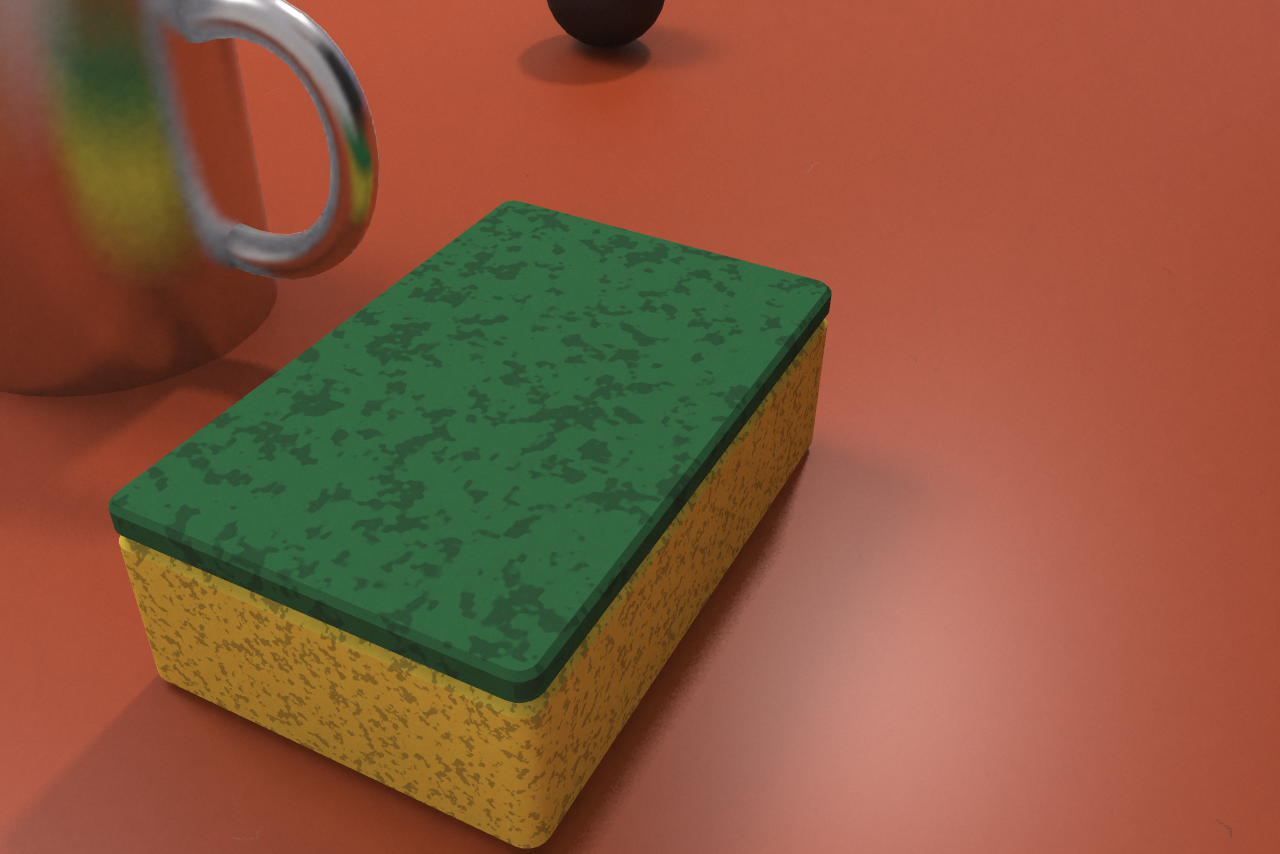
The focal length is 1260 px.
| depth to pixel 566,114 | 15.7 in |
| point-to-point distance pixel 566,114–the sponge seen at 481,508 | 9.4 in |
| distance from the mug seen at 154,186 to pixel 257,438 | 3.3 in |
| range to the mug seen at 154,186 | 10.0 in |
| distant one of the sponge seen at 481,508, pixel 625,26 | Pixel 625,26 |
| pixel 1112,309 distance from viewpoint | 12.2 in |
| pixel 257,438 compared to pixel 1090,340, nearer | Pixel 257,438 |
